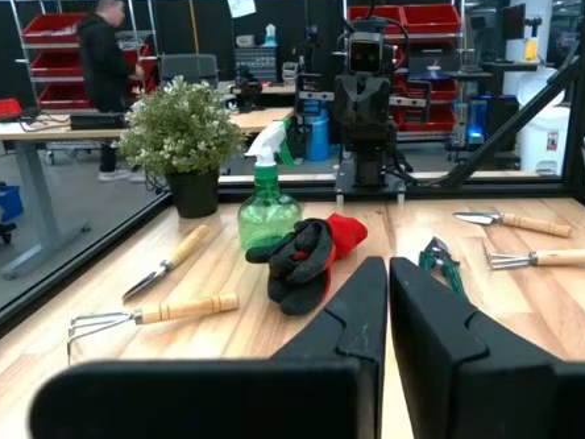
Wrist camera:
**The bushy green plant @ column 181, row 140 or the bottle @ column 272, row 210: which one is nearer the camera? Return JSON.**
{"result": "bottle"}

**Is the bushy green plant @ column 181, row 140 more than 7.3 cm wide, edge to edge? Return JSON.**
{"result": true}

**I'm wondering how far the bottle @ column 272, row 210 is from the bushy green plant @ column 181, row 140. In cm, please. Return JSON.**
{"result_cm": 20.4}

